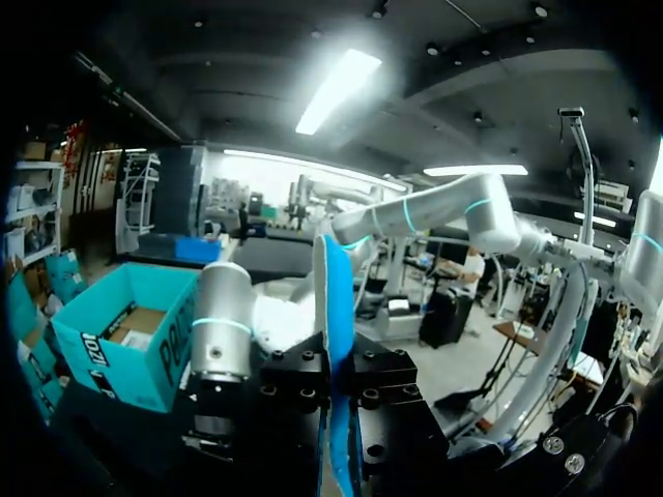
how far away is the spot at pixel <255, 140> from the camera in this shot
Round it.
3.9 meters

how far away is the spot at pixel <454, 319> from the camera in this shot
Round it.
1.9 meters

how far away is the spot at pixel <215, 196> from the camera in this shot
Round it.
3.8 meters

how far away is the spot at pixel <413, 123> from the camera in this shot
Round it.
2.8 meters

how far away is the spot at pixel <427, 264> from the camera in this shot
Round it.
2.3 meters

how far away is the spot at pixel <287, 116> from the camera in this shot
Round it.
3.1 meters

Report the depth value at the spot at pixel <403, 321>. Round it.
2.0 meters

